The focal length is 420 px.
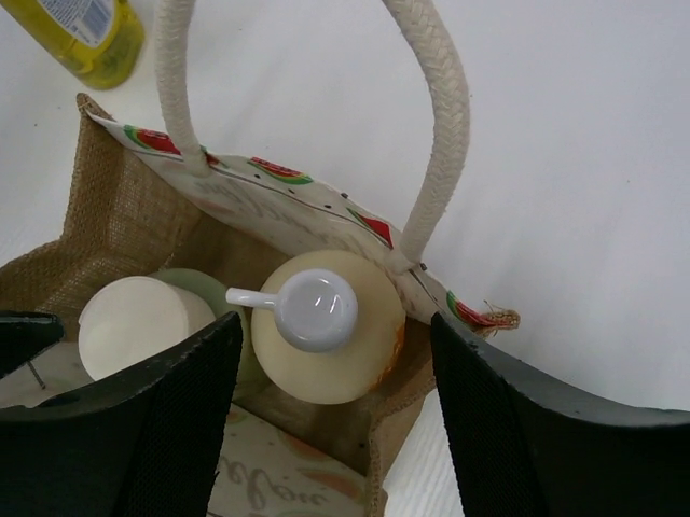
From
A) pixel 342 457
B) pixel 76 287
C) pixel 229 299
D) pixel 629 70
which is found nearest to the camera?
pixel 229 299

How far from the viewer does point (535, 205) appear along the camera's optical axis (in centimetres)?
33.5

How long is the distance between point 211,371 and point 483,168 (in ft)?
0.96

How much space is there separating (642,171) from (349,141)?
0.24 meters

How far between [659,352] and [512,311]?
22.7 cm

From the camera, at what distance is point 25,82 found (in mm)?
372

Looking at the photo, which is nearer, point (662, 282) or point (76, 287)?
point (76, 287)

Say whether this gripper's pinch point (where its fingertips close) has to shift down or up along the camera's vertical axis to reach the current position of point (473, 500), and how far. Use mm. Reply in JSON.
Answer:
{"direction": "down", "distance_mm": 38}

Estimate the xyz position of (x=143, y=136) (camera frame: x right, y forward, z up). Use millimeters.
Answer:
(-89, 186, 56)

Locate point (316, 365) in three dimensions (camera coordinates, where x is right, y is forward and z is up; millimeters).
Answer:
(-13, 189, -46)

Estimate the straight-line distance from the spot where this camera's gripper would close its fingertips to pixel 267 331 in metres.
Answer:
0.06

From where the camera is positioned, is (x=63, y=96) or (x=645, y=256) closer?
(x=645, y=256)

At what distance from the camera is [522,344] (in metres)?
0.31

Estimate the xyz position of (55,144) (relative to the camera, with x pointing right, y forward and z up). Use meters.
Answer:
(-0.248, 0.357, 0.100)

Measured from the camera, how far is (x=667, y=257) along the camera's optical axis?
0.32m

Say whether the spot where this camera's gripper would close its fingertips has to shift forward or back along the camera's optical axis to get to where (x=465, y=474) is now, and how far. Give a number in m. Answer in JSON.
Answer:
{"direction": "back", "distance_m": 0.041}

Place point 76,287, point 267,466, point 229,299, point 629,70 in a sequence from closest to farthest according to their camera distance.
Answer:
point 229,299 < point 76,287 < point 267,466 < point 629,70

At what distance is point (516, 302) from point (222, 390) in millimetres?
255

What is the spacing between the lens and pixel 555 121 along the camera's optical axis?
35.2cm

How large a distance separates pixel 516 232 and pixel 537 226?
17mm

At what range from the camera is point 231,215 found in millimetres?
295

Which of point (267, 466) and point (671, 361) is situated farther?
point (671, 361)

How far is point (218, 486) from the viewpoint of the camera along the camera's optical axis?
197 mm

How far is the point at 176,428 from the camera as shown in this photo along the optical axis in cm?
9.0

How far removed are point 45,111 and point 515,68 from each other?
1.352 ft

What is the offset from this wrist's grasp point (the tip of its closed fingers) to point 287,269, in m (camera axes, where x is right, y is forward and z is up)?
(-0.024, 0.056, 0.016)

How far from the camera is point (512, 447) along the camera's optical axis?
79 millimetres
